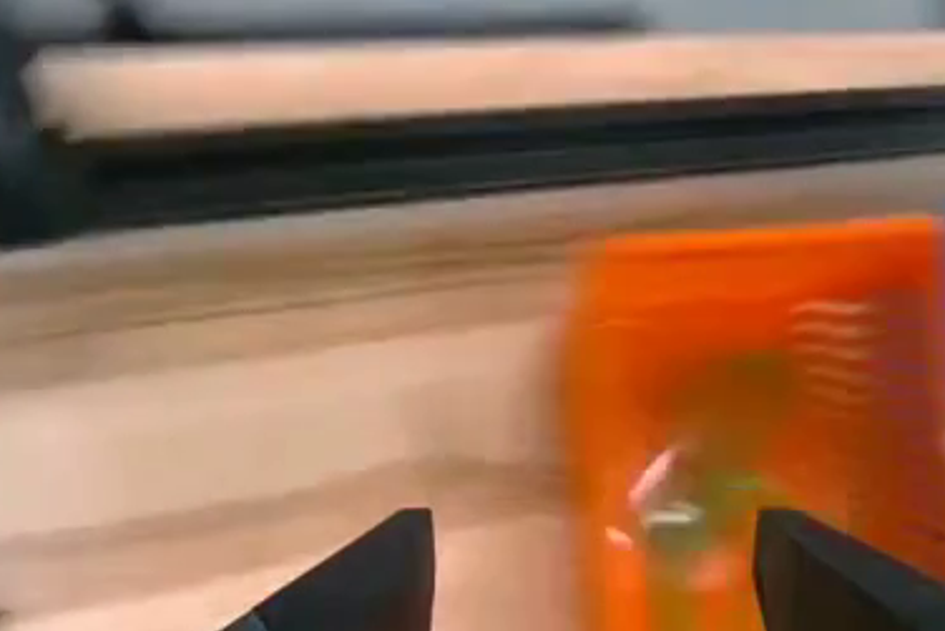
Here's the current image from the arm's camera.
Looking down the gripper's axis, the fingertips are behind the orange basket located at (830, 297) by 161 mm.
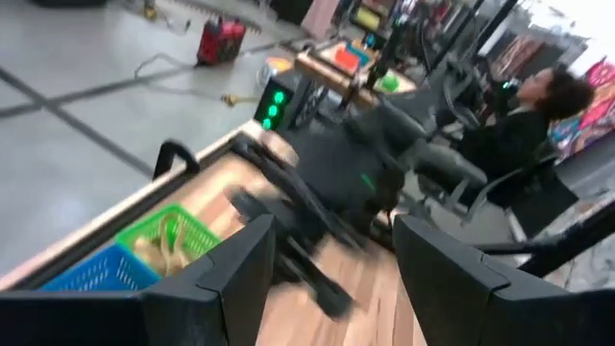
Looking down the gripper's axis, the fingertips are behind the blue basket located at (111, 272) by 260 mm.
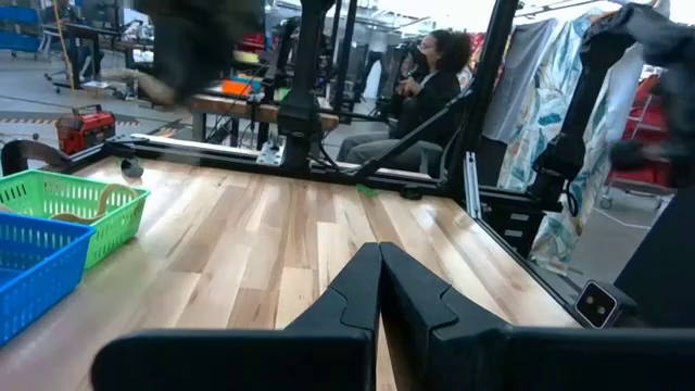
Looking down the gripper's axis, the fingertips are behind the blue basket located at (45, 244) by 199 mm.
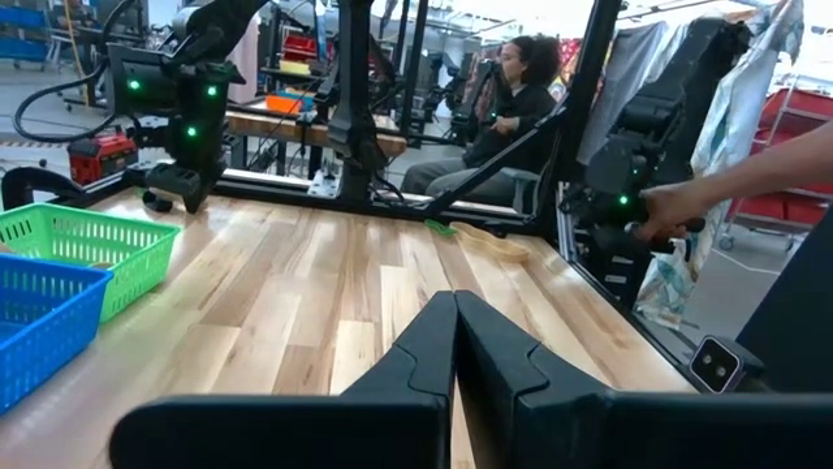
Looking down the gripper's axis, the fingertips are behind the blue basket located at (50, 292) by 199 mm.
